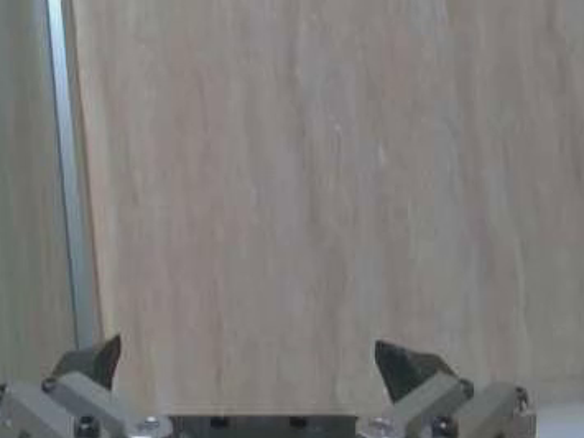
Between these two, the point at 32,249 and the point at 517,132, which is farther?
the point at 517,132

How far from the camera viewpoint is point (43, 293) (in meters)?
0.708

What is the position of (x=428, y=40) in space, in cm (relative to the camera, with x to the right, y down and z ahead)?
(20.4, -20.6, 83.9)

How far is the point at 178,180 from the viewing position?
2.719ft

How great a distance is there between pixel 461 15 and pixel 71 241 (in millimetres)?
645

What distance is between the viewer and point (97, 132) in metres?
0.834

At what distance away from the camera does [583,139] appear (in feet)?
2.708

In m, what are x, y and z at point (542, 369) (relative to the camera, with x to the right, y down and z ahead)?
(0.348, 0.158, 0.808)

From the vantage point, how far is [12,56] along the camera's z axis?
686mm

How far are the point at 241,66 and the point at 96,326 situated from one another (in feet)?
1.238

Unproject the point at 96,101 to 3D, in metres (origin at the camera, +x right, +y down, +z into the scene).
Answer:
(-0.323, -0.145, 0.837)

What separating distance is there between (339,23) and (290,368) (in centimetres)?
40.4

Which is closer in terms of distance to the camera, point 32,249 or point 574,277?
point 32,249

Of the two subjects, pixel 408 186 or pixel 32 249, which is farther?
pixel 408 186

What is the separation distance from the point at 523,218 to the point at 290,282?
13.68 inches

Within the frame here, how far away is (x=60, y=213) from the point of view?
30.56 inches

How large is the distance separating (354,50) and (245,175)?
0.733 feet

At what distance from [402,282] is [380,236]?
59mm

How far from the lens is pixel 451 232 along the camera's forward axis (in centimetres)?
82.2

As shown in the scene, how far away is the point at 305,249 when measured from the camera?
81.8 centimetres

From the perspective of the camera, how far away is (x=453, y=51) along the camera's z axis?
83.8 cm
